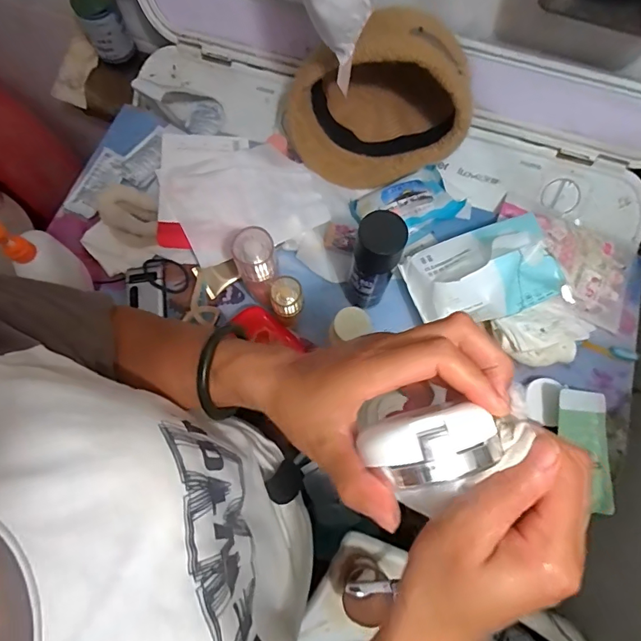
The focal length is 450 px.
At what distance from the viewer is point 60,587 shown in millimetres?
201

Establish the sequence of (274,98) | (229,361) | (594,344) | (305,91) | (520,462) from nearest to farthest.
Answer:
(520,462), (229,361), (305,91), (594,344), (274,98)

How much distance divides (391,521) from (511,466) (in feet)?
0.21

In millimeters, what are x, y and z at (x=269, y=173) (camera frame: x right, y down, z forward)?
(-70, -204, 588)

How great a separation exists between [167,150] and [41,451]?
512mm

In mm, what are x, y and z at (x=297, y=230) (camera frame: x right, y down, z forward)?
(-32, -127, 605)

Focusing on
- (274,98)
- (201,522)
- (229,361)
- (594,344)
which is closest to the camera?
(201,522)

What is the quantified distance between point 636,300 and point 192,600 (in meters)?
0.65

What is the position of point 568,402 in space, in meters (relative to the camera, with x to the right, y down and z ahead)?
(0.294, 0.094, 0.544)

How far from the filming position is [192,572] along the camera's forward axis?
0.807 feet

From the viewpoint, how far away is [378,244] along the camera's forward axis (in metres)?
0.44

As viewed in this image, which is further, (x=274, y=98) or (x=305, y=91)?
(x=274, y=98)

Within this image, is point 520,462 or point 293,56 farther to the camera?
point 293,56

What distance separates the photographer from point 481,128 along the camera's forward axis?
0.62 metres

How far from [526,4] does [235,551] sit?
650 mm

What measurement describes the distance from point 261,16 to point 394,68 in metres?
0.21

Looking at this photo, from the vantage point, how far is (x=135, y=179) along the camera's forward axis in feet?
2.14

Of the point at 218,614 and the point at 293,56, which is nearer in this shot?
the point at 218,614

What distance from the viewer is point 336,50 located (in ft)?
1.39

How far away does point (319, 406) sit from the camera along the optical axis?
0.26 metres

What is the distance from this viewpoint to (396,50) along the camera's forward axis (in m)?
0.46

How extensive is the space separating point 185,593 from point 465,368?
0.589ft

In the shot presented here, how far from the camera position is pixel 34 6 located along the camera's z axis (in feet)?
2.66
